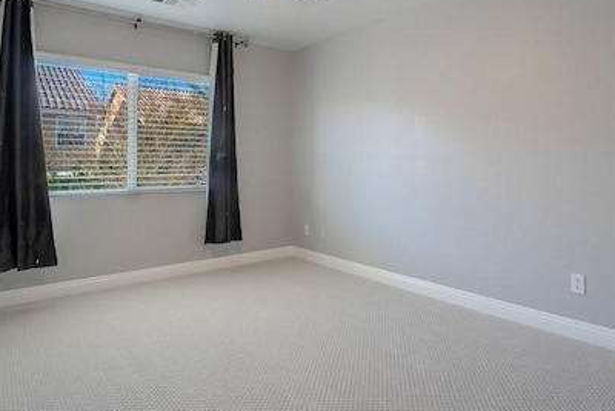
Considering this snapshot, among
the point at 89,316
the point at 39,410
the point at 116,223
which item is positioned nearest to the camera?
the point at 39,410

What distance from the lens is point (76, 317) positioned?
3.53 meters

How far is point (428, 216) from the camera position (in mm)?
3623

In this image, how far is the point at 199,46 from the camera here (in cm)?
458

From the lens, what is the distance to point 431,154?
354 cm

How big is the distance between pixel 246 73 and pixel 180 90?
0.76m

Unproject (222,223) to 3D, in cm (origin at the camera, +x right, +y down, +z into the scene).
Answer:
(-85, 17, 470)

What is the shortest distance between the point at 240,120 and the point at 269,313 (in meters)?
2.34

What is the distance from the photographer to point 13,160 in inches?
145

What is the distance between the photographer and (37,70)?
3845mm

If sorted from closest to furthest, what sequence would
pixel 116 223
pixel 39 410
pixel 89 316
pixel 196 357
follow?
1. pixel 39 410
2. pixel 196 357
3. pixel 89 316
4. pixel 116 223

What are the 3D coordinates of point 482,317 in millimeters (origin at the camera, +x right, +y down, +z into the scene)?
(1298, 818, 3142)

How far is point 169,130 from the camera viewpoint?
453 centimetres

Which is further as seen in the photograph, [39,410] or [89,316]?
[89,316]

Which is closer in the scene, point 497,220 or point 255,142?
point 497,220

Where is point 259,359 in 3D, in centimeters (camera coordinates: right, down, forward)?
(-25, 87, 266)

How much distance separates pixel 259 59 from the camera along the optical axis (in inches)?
195

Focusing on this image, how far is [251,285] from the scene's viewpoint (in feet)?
13.7

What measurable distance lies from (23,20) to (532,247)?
14.0 ft

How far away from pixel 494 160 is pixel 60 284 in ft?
12.2

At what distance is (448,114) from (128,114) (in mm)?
2985

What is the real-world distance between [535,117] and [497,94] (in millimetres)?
356

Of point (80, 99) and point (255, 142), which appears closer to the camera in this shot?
point (80, 99)
